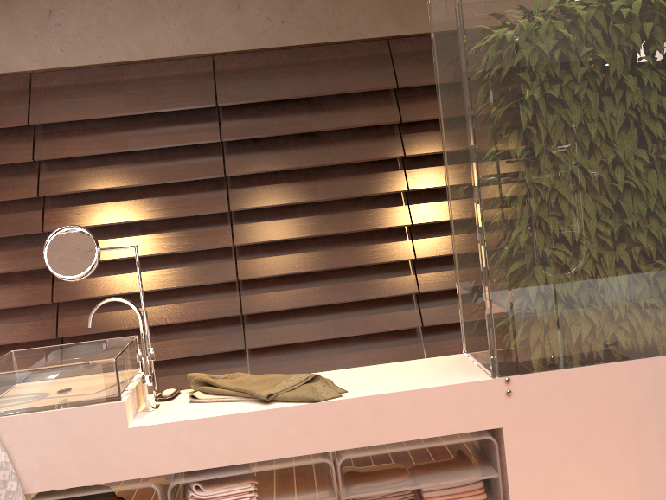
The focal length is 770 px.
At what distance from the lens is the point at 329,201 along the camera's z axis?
14.0 ft

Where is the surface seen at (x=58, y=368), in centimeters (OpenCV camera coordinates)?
(-78, 34, 220)

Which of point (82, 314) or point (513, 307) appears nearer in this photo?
point (513, 307)

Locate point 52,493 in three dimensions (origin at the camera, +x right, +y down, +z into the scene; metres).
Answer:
(-0.81, 0.71, 2.26)

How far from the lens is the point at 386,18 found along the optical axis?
4.19 meters

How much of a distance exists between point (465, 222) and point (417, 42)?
2180mm

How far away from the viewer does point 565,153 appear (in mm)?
2253

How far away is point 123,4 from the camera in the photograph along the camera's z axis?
4076 millimetres

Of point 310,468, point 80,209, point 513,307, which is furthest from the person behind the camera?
point 80,209

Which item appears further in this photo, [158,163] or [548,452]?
[158,163]

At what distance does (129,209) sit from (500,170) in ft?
8.08

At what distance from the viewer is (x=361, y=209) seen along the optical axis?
167 inches

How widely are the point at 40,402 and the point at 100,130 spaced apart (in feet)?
7.31

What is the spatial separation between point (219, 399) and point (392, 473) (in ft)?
1.93

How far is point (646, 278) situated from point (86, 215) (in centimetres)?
290

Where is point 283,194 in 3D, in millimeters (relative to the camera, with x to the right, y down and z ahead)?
(-270, -305, 4175)

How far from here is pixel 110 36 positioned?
4085mm

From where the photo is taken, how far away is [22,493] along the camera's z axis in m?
2.19

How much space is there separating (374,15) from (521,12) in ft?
6.85

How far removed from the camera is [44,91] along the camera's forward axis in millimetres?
4102

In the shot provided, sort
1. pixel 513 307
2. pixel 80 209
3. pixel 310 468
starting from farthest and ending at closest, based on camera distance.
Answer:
pixel 80 209 → pixel 310 468 → pixel 513 307

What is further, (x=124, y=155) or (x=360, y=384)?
(x=124, y=155)

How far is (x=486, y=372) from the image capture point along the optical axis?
235 centimetres
